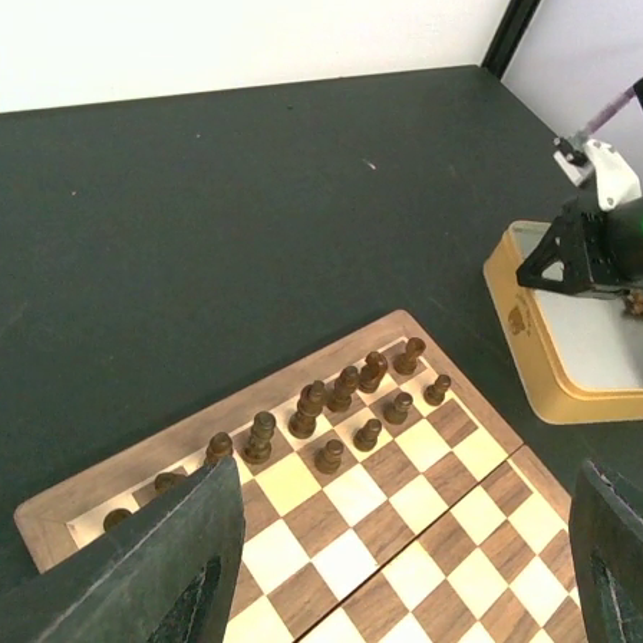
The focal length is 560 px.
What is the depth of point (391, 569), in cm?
33.4
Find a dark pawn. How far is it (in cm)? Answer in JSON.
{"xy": [405, 363], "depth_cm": 41.6}
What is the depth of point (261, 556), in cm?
31.6
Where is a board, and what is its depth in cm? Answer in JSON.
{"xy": [322, 531], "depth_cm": 33.4}
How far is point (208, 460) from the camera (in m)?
0.320
